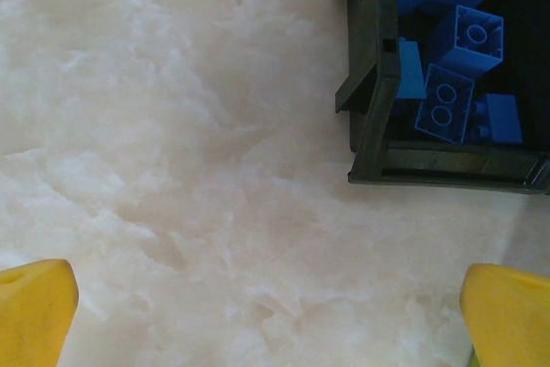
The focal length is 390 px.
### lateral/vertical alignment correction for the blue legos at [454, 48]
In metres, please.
I'd say 0.111 m right and 0.020 m up.

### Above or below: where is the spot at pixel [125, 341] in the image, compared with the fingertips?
In the image, the spot at pixel [125, 341] is below the fingertips.

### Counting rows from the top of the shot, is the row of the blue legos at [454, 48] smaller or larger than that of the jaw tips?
The row number is smaller for the blue legos at [454, 48].

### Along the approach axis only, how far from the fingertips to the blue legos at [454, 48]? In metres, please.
That'd be 0.162 m.

